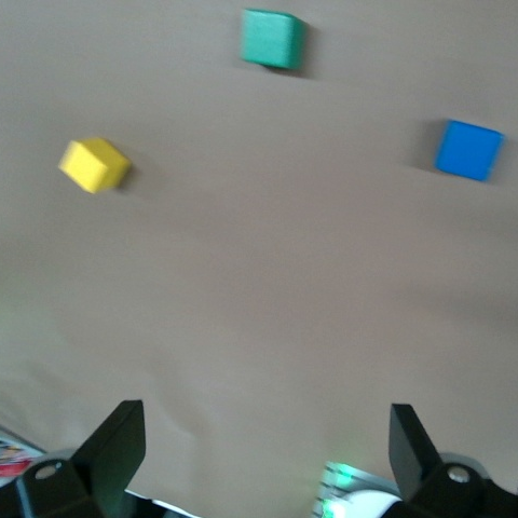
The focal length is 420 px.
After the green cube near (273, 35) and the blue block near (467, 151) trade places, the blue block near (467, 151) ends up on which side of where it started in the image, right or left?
left

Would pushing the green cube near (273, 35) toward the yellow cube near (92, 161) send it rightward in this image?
no

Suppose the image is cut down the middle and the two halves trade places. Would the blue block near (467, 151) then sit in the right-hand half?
no

